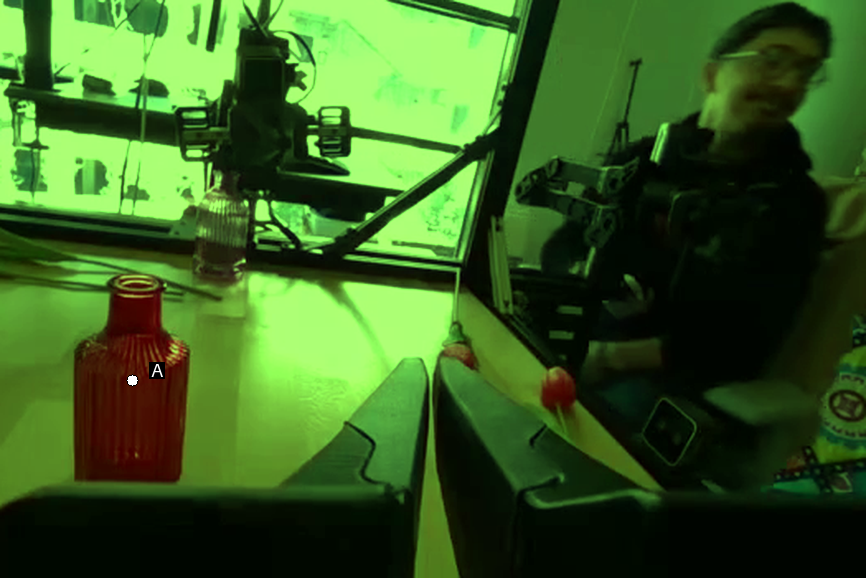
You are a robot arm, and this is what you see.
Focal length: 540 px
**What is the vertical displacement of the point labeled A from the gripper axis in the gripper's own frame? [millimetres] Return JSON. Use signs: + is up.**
{"up_mm": -88}

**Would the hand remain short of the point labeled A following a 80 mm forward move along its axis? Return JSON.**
{"estimate": true}

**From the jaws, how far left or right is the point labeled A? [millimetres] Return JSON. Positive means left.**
{"left_mm": 143}

